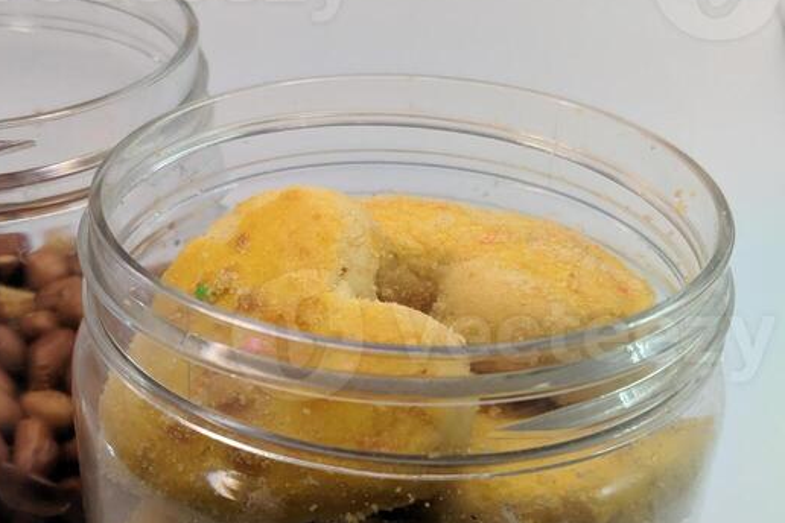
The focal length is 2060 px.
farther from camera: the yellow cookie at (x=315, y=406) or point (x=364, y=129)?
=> point (x=364, y=129)
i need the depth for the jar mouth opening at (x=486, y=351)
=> around 259 mm
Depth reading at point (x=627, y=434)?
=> around 274 mm
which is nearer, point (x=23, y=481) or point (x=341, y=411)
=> point (x=341, y=411)
